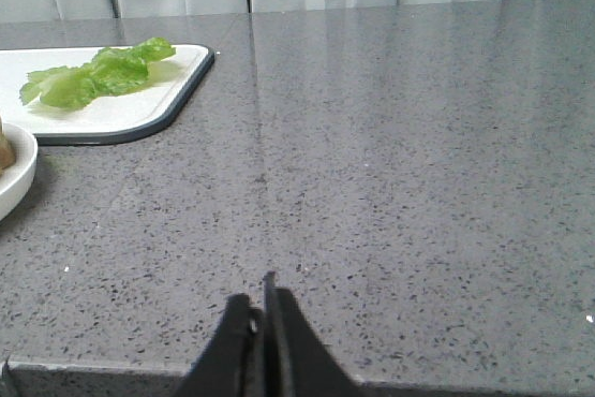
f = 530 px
(1) If a hand at the photo's centre retreats from the lettuce, does it go right or left?
a. right
b. left
Solution: a
(2) In photo terms, if a rope tied to the lettuce is pulled leftwards, does the lettuce move toward the centre or away from the centre?
a. toward the centre
b. away from the centre
Solution: b
(3) Is the plate seen at (5, 192) lost if only the right half of the frame is kept?
a. no
b. yes
Solution: b
